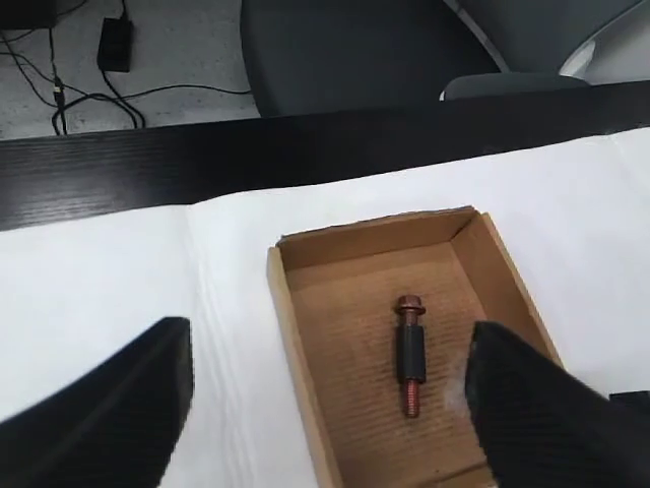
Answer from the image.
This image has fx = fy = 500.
Input: Checking: how far is the box located at (287, 324) from my camera right now (metres)?
Output: Depth: 0.281 meters.
Input: Checking: how far is the spot at pixel (330, 391) from my camera right now (metres)?
Output: Depth: 0.302 meters.
Input: Checking: how far is the spot at pixel (41, 411) from my camera right now (metres)?
Output: Depth: 0.077 meters.
Input: Checking: how far is the spot at pixel (525, 456) from my camera right now (metres)?
Output: Depth: 0.091 meters.
Input: Checking: how far is the spot at pixel (306, 279) from my camera right now (metres)?
Output: Depth: 0.335 meters.
Input: Checking: how far is the spot at pixel (3, 144) from my camera right now (metres)?
Output: Depth: 0.337 meters.
Input: Roughly how far is the box located at (287, 324) from the spot at pixel (330, 391) in the actual scene (metres)?
Output: About 0.055 meters.
Input: Work out whether the spot at pixel (155, 441) or the spot at pixel (628, 180) is the more distant one.
Output: It would be the spot at pixel (628, 180).
